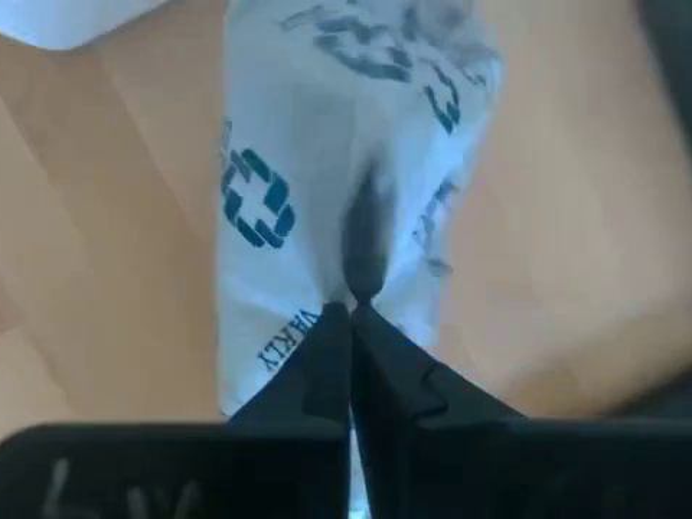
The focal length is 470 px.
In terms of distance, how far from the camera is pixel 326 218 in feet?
0.37

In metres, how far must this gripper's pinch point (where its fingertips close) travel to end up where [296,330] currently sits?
0.01

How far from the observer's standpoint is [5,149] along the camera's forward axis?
19.5cm

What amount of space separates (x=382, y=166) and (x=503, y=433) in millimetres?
75

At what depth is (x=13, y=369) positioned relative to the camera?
8.17 inches

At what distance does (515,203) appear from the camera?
239 millimetres

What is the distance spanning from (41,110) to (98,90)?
0.090 feet

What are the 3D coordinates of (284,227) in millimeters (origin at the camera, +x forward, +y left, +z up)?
(117, 16, 8)

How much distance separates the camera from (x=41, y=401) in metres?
0.21

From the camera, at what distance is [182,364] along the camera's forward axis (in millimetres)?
221

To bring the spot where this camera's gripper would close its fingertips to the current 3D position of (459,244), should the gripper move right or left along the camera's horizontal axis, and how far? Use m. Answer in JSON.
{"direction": "right", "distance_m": 0.055}

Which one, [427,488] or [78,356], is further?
[78,356]

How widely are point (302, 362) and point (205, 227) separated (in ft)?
0.51

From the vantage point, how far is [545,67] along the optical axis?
0.760 ft

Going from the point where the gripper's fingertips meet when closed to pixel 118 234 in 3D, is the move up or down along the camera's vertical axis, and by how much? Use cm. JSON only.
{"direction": "up", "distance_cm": 3.0}

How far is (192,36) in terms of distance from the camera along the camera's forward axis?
20.2cm

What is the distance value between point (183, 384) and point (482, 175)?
0.586 feet

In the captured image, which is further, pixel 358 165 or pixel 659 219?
pixel 659 219

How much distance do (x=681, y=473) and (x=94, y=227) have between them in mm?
222

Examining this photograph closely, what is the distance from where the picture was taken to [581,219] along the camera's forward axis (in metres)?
0.25

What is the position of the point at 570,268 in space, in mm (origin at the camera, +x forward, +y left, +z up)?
(248, -113, -5)

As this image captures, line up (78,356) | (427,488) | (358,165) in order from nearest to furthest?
(427,488)
(358,165)
(78,356)

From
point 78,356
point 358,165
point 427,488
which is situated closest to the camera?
point 427,488

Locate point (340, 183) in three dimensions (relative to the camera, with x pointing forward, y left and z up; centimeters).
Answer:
(11.0, 0.1, 1.8)

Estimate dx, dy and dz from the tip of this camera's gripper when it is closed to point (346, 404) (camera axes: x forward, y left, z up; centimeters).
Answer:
(-4.6, 0.0, -0.1)

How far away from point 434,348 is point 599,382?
3.63 inches
